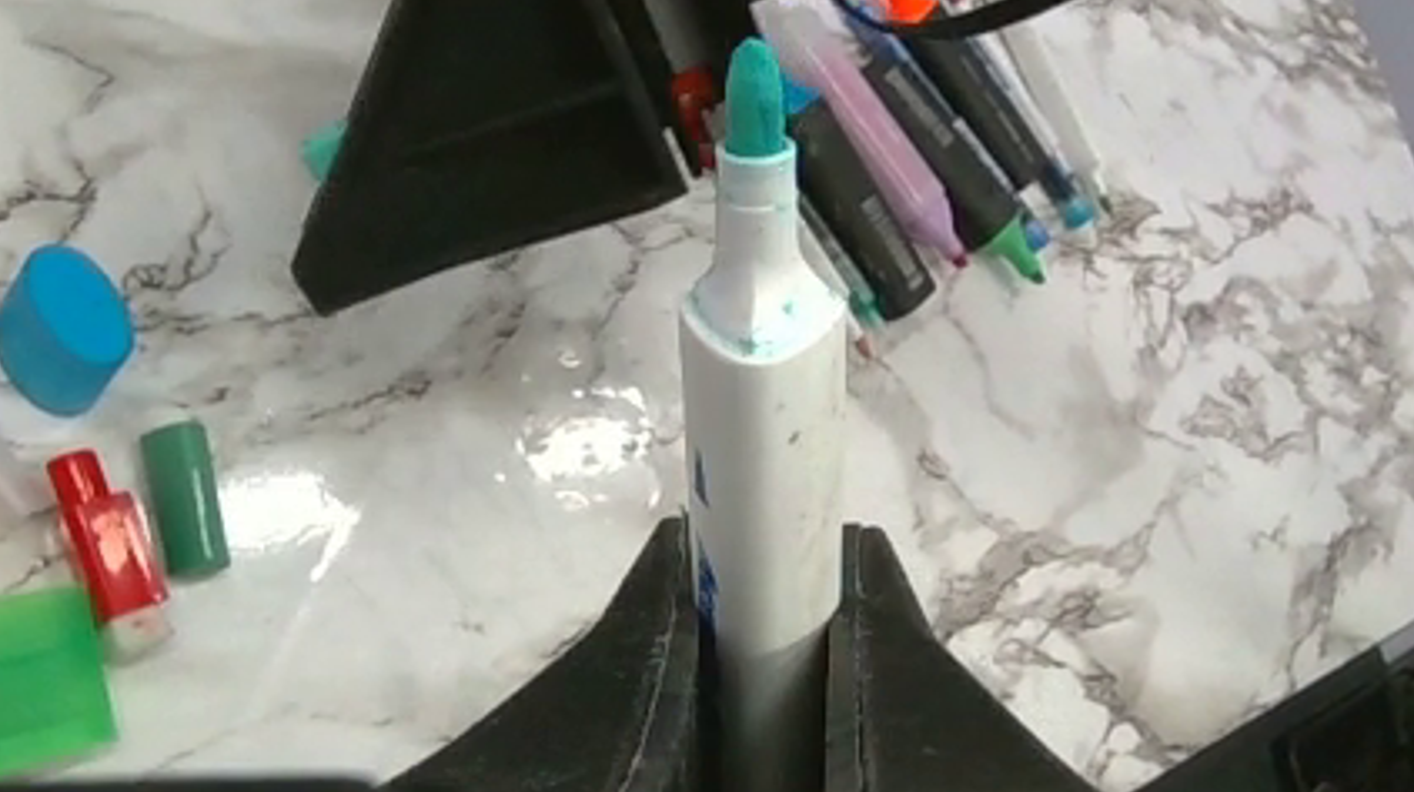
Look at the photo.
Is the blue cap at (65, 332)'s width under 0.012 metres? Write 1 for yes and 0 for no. 0
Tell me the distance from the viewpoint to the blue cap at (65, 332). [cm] It's roughly 23.9 centimetres from the lens.
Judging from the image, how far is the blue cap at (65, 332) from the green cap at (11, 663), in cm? 6.1 centimetres or so.
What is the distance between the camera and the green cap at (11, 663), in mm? About 234 millimetres from the camera.
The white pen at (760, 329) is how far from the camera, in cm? 9.2 centimetres.
